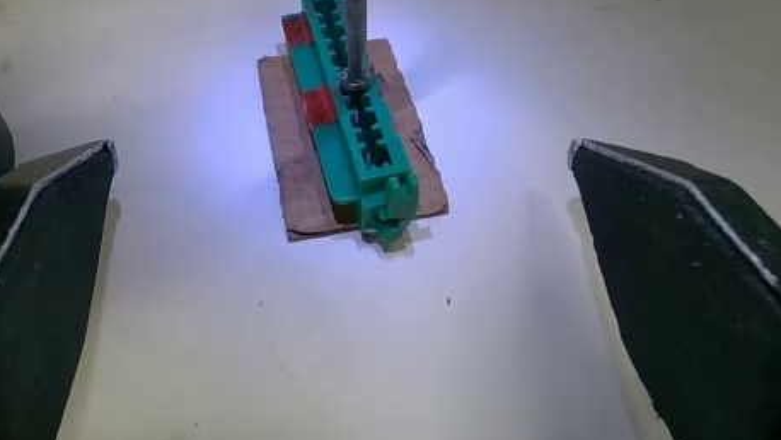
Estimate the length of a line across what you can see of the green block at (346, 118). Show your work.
True span ≈ 1.4 cm
Edge pixels: (311, 130), (385, 106)
Span in the image = √((385 − 311)² + (130 − 106)²) = 78 px
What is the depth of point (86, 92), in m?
0.131
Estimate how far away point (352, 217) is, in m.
0.107
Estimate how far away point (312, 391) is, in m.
0.093
